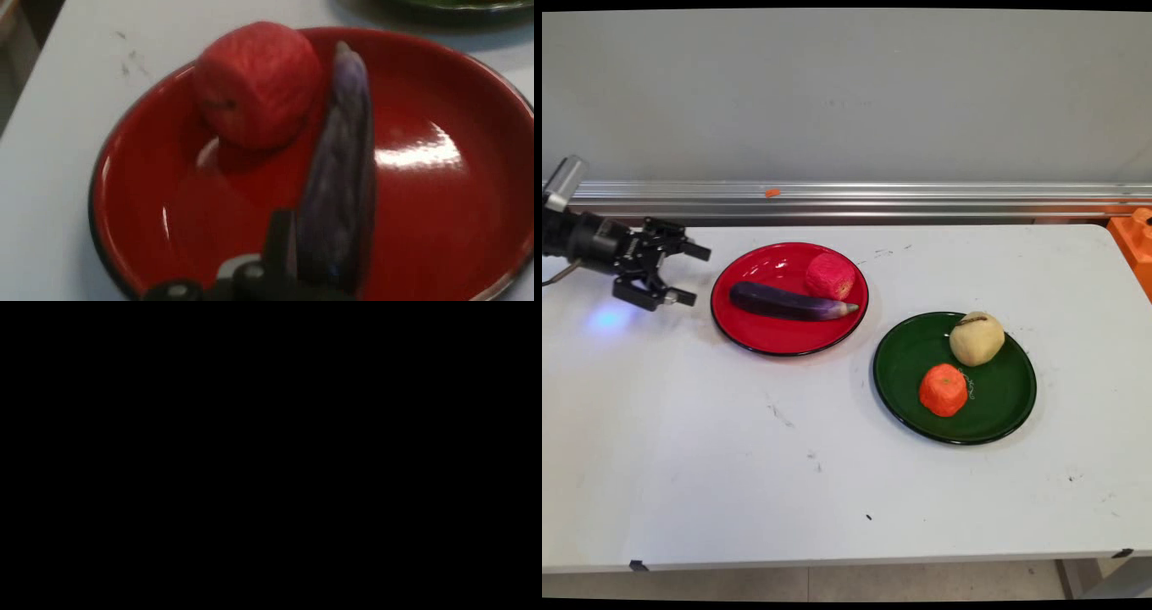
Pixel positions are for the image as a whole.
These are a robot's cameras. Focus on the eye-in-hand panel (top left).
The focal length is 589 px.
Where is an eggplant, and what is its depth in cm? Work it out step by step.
Position in the image: (339, 175)
Endpoints: (311, 162), (374, 172)
Size in the image = sqrt((374 - 311)**2 + (172 - 162)**2) = 64 px
True size ~ 3.3 cm
Distance from the camera = focal length * true size / size in the image = 589 * 3.3 / 64 = 30.4 cm
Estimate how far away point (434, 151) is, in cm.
35.3
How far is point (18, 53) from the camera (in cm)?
91.4
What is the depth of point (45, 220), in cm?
33.7
